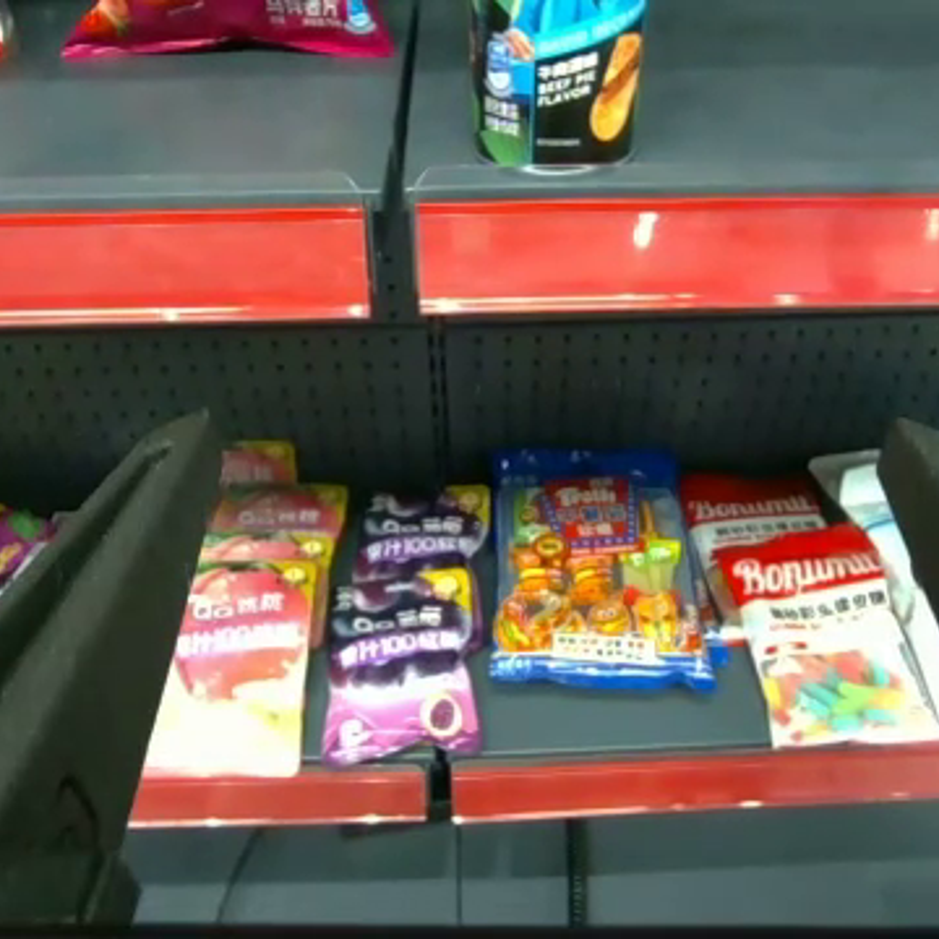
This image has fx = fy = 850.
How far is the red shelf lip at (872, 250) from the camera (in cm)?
30.1
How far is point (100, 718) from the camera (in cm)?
8.6
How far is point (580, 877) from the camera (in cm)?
90.2
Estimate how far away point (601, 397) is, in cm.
73.7
